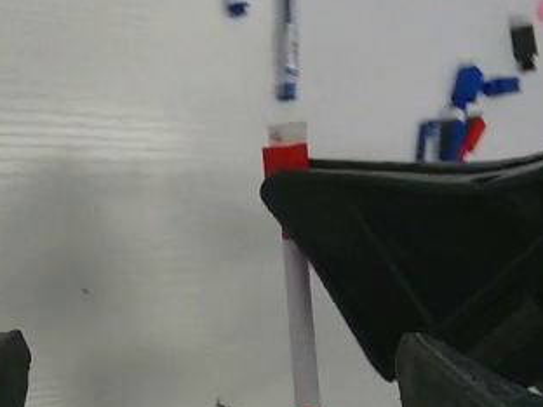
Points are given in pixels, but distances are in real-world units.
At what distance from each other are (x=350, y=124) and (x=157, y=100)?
0.126 meters

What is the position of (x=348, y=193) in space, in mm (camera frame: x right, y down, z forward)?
(24, -3, 213)

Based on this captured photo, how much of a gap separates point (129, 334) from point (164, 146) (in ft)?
0.275

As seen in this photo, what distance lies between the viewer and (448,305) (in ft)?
0.649

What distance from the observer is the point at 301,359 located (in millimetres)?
245

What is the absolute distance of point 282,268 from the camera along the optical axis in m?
0.347

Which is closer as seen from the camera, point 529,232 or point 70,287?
point 529,232

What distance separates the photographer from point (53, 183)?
26.7cm

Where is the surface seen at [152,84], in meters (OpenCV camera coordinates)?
(-0.052, -0.051, 0.301)

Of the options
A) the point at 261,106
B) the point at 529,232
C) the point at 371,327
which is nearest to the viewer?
the point at 529,232

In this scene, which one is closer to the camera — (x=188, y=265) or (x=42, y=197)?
(x=42, y=197)

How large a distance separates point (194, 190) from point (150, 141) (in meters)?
0.031

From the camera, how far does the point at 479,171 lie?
0.714 feet

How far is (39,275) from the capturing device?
0.260m

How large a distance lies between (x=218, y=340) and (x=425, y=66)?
8.88 inches

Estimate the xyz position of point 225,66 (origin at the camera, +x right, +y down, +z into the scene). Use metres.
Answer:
(-0.022, -0.064, 0.329)

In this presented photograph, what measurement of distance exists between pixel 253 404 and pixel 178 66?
6.47 inches

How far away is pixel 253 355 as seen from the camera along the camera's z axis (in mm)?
331

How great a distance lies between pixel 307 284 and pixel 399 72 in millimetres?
217

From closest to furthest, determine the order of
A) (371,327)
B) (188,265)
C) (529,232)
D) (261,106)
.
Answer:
(529,232)
(371,327)
(188,265)
(261,106)

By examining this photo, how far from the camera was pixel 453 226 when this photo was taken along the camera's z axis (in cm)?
19.5

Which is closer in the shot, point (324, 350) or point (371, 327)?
point (371, 327)

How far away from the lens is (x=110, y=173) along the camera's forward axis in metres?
0.285
